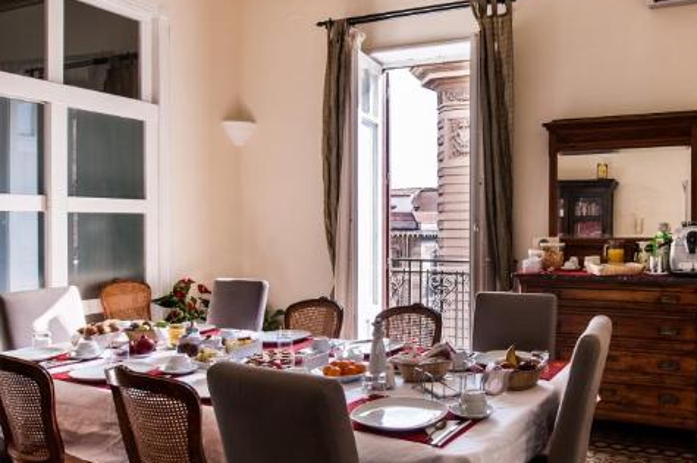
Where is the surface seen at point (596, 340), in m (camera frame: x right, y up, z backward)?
(0.73, -0.32, -1.67)

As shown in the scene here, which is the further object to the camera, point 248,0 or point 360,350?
point 248,0

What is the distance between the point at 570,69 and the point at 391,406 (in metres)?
2.94

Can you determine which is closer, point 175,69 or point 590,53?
point 590,53

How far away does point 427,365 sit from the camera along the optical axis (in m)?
2.07

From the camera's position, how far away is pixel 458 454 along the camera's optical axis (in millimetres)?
1530

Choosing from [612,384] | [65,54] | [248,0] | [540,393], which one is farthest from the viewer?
[248,0]

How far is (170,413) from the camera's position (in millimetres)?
1873

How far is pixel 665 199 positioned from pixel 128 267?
3779 mm

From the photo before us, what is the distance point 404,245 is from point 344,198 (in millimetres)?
3878

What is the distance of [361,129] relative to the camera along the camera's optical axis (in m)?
4.80

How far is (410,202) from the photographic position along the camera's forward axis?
8885 millimetres

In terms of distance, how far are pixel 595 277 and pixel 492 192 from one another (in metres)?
1.04

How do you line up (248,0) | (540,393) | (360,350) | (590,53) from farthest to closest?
(248,0), (590,53), (360,350), (540,393)

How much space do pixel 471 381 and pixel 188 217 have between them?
358 centimetres

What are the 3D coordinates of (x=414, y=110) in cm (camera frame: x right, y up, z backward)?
(91, 154, -774)

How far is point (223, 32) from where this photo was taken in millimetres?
5497

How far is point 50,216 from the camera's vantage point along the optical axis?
4.42 m

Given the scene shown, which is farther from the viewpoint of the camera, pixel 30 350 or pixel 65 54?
pixel 65 54

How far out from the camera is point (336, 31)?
4841 millimetres

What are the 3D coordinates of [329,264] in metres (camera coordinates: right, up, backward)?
(-0.09, -0.26, -5.10)

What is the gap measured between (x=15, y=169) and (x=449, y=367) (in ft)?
10.8

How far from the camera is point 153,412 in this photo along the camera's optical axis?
1914 mm
